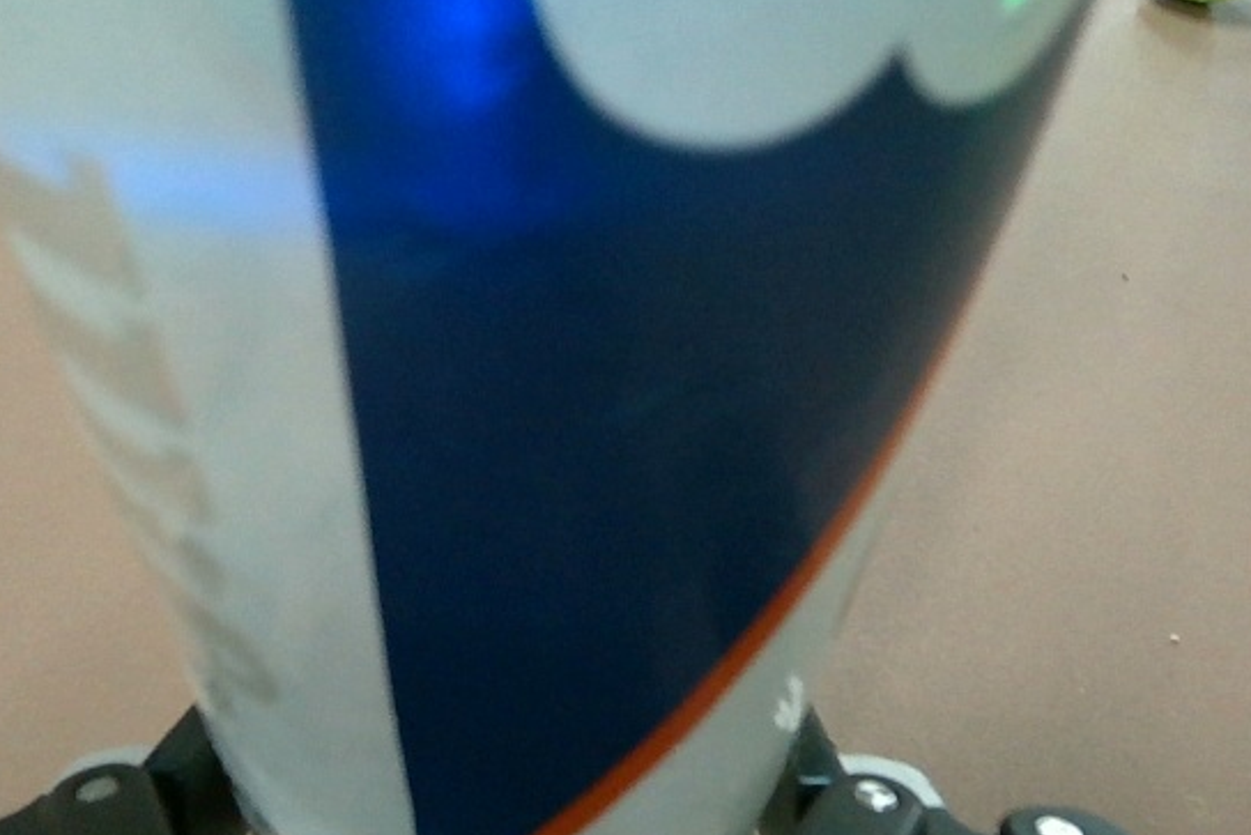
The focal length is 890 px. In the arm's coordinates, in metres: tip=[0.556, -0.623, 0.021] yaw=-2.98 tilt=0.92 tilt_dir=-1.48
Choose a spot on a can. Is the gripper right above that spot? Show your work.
Can: at (587, 325)
Going straight down, the gripper lands at: (514, 719)
Gap right in the picture ≈ 0.005 m
Gap up in the picture ≈ -0.015 m, after correcting for the viewing angle (in raw pixels, the point is above the landing spot)
Picture right, in the arm's axes = (cos(yaw), sin(yaw)) = (cos(-2.98), sin(-2.98)) = (-0.987, -0.161)
Picture up, in the arm's axes = (-sin(yaw), cos(yaw)) = (0.161, -0.987)
Move = gap right * picture right + gap up * picture up = 0.005 * (-0.987, -0.161) + (-0.015) * (0.161, -0.987) = (-0.007, 0.014) m
Target = tip + move = (0.556, -0.623) + (-0.007, 0.014) = (0.549, -0.609) m
Length of the move = sqrt((-0.007)^2 + 0.014^2) = 0.016 m
Lined up (within 0.02 m)? 0.016 < 0.02, so yes
